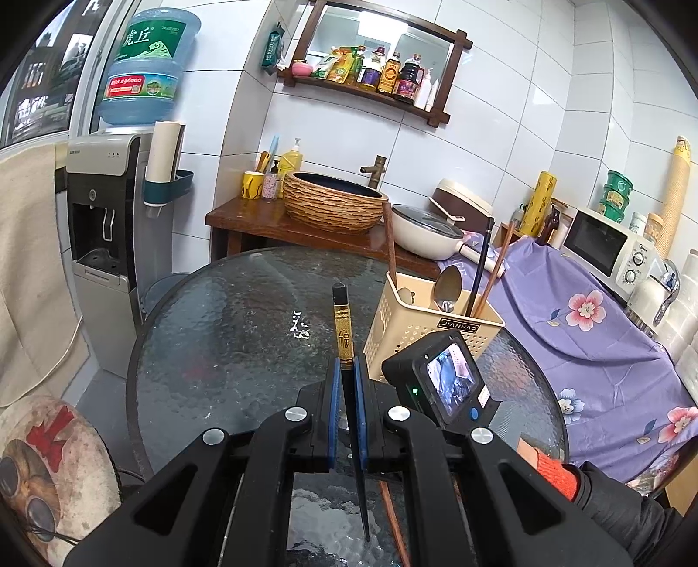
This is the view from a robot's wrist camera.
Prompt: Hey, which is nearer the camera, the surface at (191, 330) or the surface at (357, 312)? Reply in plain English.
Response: The surface at (191, 330) is nearer.

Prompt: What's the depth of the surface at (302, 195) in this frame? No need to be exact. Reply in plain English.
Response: Close to 78 cm.

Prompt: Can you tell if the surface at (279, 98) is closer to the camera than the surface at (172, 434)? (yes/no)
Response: no

